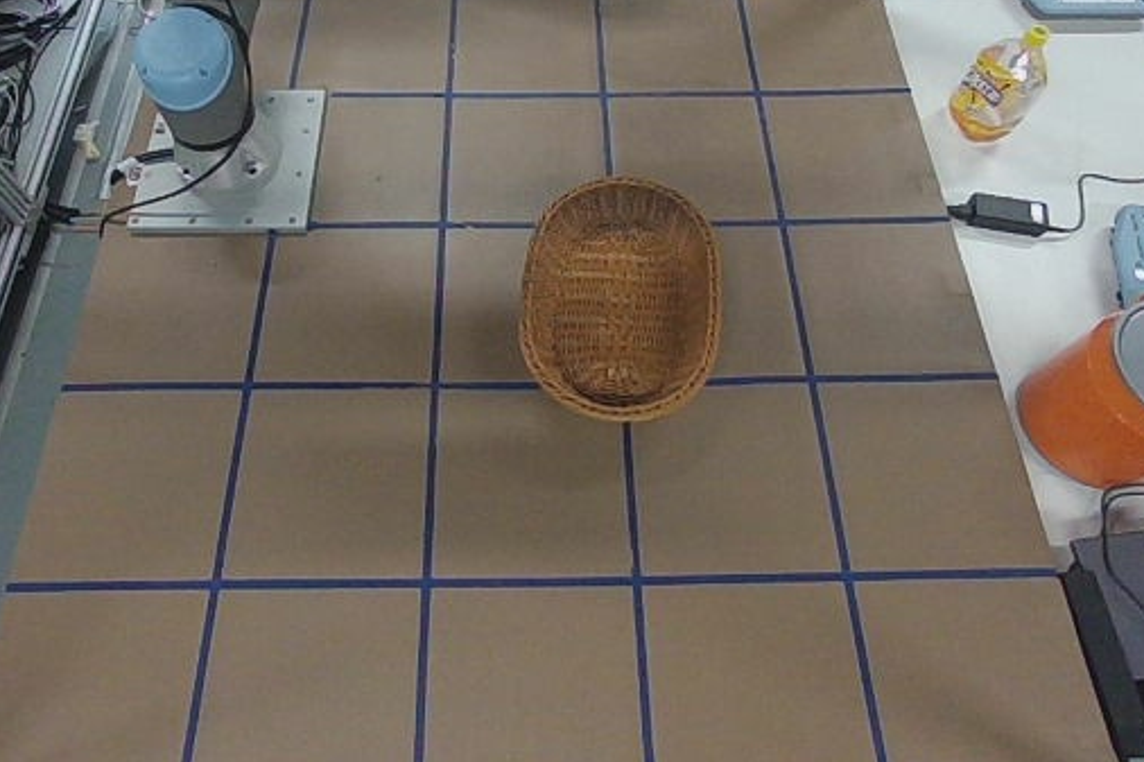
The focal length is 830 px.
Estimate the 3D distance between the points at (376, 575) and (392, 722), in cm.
15.0
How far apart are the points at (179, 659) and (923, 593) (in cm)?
82.5
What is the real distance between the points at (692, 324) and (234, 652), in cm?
65.1
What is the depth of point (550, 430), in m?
1.034
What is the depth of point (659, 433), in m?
1.031
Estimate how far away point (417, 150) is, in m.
1.250
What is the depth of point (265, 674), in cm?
90.4
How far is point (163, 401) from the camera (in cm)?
105.5
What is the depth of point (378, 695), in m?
0.890
